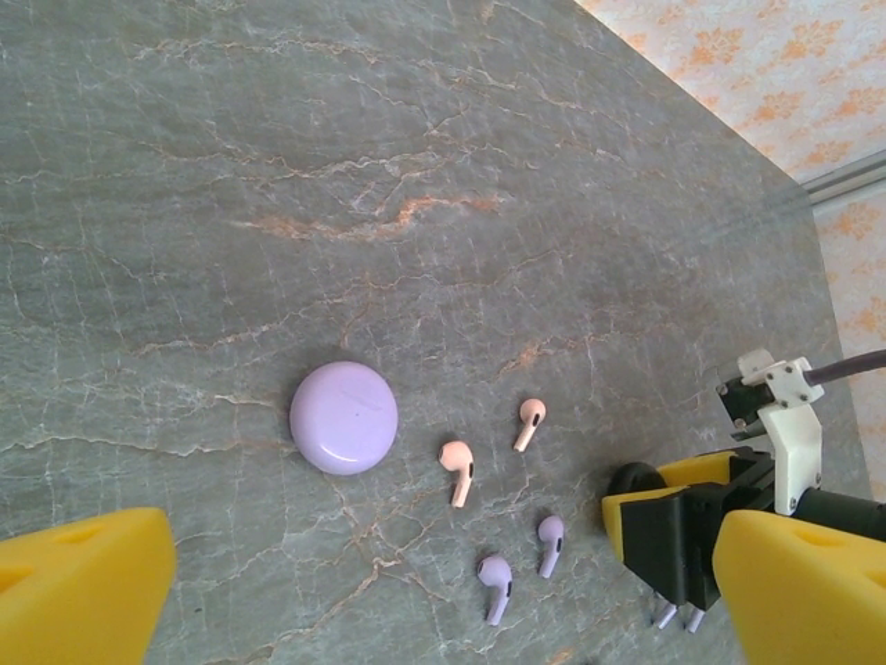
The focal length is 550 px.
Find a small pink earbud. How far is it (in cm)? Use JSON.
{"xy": [457, 457], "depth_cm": 27.4}
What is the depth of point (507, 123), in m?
0.380
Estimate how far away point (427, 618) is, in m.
0.255
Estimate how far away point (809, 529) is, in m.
0.080
